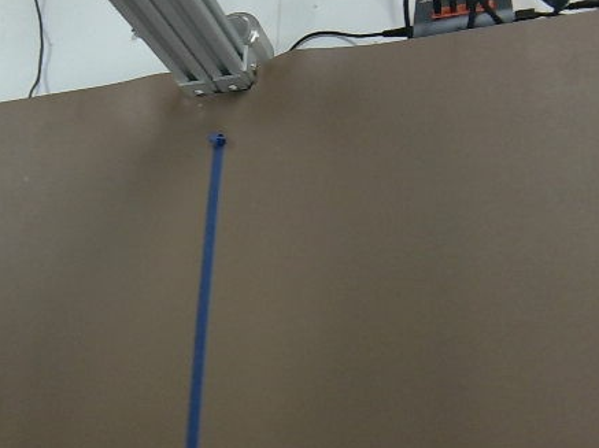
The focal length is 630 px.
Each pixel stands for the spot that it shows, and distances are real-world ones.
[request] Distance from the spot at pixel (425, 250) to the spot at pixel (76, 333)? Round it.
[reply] 31 centimetres
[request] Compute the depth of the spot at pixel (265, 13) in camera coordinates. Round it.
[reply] 73 centimetres
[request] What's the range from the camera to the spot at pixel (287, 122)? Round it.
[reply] 55 centimetres
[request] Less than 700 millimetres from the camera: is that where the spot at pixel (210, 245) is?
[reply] Yep
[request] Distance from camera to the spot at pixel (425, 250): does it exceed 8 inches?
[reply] Yep
